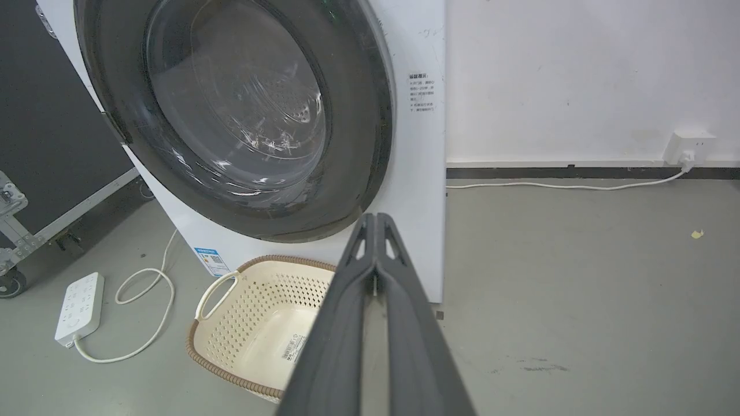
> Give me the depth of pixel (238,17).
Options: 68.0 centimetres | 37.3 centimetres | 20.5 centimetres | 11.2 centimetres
37.3 centimetres
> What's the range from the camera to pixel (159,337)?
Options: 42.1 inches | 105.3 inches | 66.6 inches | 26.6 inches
26.6 inches
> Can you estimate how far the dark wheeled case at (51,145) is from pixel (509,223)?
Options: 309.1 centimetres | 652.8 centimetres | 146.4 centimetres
146.4 centimetres
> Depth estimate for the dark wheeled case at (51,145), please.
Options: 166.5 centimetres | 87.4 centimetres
87.4 centimetres
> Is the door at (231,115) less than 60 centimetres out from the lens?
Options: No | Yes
Yes
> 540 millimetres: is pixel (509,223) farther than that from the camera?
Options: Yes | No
Yes
